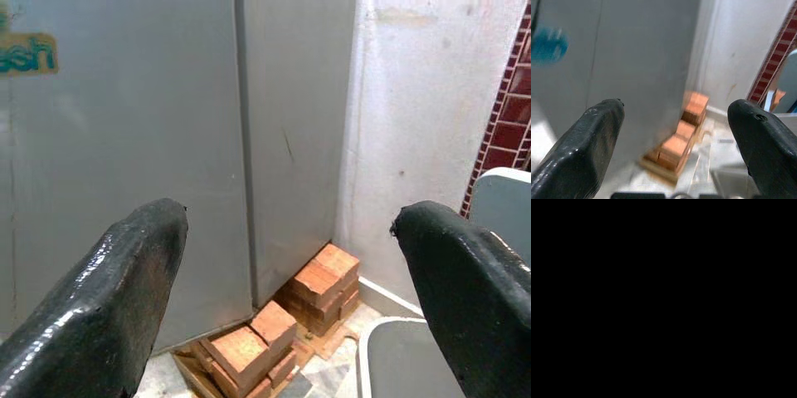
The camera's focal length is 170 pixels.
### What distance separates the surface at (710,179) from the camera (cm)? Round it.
89 centimeters.

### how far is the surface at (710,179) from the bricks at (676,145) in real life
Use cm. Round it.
28 centimeters.

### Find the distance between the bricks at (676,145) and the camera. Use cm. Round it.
82 centimeters.

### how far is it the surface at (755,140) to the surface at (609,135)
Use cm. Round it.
7 centimeters.

